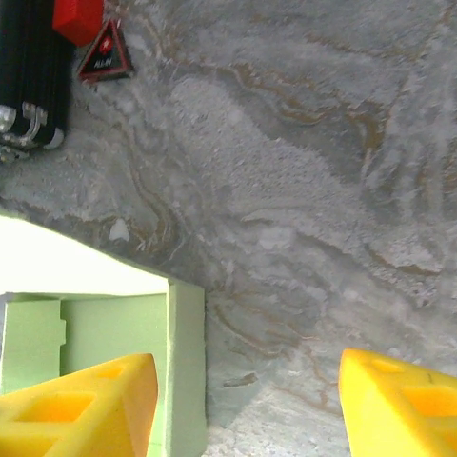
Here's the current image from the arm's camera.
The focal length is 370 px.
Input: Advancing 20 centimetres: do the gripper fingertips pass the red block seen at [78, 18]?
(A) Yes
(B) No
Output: (B) No
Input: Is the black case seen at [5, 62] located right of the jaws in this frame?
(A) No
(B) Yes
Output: (A) No
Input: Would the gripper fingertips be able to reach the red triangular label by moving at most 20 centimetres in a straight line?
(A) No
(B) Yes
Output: (A) No
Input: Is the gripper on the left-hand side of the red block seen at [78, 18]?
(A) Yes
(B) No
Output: (B) No
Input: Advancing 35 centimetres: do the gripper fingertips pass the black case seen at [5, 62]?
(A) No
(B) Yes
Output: (B) Yes
